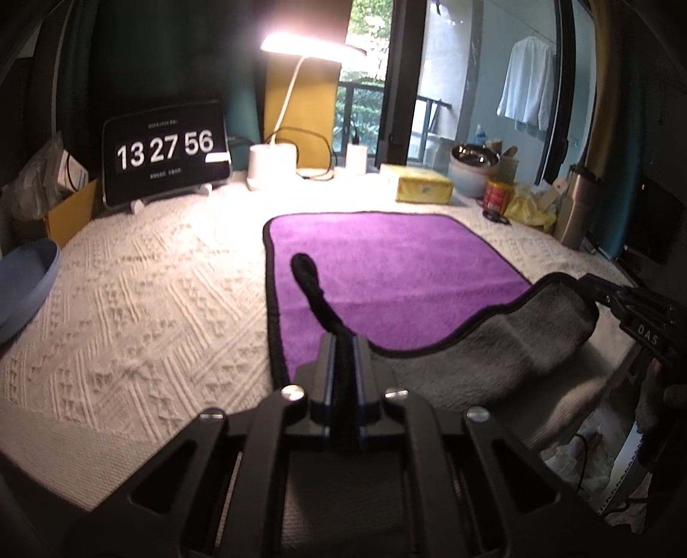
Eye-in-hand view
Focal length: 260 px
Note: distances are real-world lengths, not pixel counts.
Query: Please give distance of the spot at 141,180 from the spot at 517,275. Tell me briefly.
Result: Best guess: 59.9 cm.
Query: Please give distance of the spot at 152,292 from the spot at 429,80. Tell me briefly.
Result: Best guess: 294.9 cm.
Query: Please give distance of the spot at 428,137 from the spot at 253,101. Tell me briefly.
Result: Best guess: 220.8 cm.
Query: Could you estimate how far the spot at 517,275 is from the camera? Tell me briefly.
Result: Somewhere near 27.8 cm.
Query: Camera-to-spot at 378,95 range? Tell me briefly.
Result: The depth is 183.4 cm.
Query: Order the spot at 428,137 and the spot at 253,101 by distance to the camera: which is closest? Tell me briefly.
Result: The spot at 253,101, I think.
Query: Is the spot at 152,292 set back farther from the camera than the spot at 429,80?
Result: no
